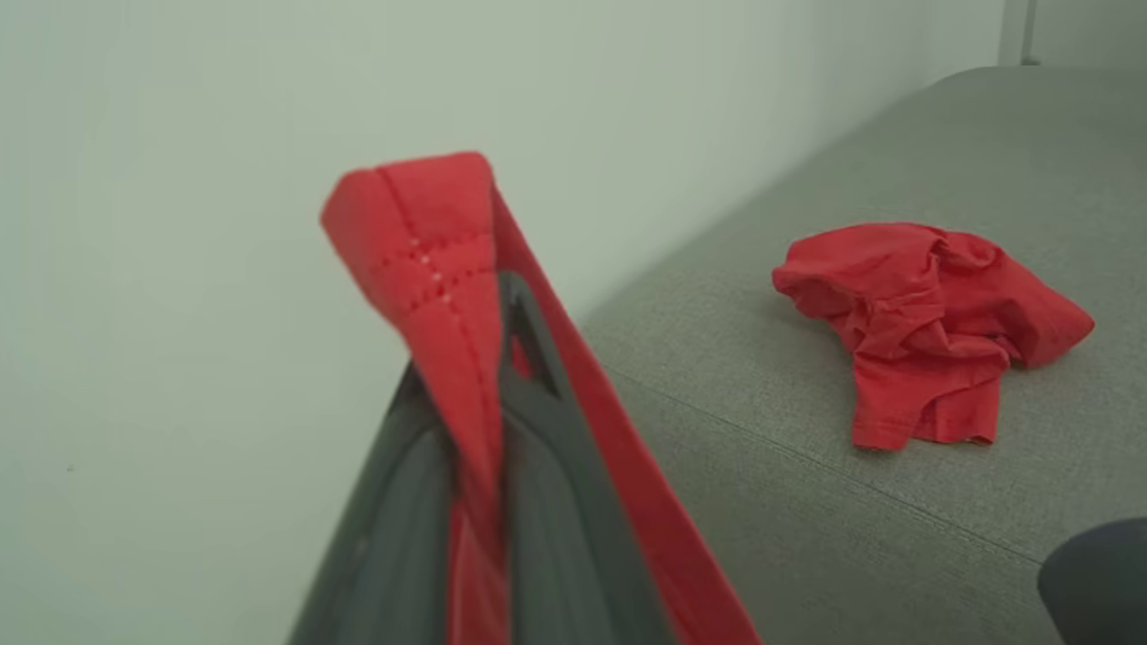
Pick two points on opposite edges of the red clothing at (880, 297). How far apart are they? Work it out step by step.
Actual size: about 17.2 cm
Endpoints: (812, 236), (998, 403)
Size in the image = sqrt((998 - 812)^2 + (403 - 236)^2) = 250 px
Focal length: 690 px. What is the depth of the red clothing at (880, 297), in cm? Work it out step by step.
Depth = focal length * actual size / size in the image = 690 * 17.2 / 250 = 47.5 cm
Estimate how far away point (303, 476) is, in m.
0.561
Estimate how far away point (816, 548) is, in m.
0.474
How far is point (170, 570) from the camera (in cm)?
50.1
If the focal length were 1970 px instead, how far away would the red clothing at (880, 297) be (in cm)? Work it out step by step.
Depth = focal length * actual size / size in the image = 1970 * 17.2 / 250 = 135.5 cm
